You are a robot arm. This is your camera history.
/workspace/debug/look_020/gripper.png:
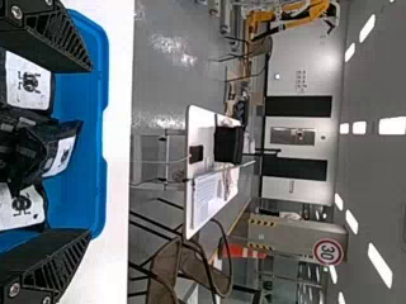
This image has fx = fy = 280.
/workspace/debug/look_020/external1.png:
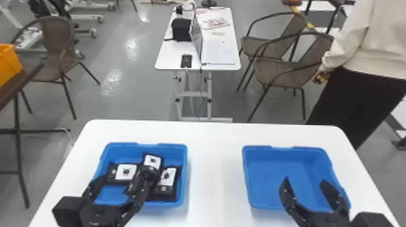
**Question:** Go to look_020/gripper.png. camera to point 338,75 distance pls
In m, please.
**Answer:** 7.55 meters

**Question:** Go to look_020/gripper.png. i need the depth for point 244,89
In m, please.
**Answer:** 5.79 meters

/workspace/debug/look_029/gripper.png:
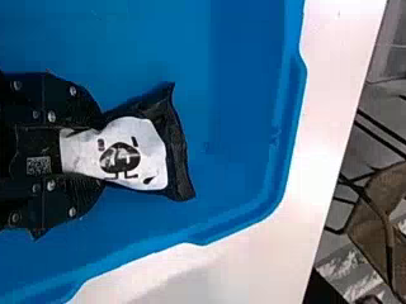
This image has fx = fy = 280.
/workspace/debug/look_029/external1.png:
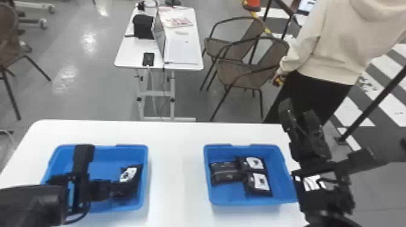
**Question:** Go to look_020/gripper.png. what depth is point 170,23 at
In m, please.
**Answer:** 2.63 meters

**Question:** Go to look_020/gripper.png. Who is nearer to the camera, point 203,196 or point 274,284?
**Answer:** point 203,196

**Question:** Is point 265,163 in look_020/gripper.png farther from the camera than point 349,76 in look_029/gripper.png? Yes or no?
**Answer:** yes

